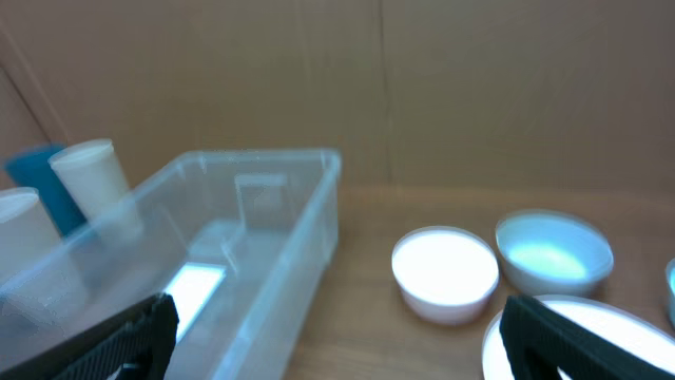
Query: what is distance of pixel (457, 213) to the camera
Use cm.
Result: Looks like 56.6 cm.
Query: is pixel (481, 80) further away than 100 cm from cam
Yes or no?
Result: no
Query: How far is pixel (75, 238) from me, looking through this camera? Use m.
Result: Looks like 0.393 m.
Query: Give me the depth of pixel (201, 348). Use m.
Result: That's 0.398 m.
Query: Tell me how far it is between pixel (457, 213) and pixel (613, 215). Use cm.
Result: It comes to 22.4 cm.
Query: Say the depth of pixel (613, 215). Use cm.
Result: That's 51.0 cm.
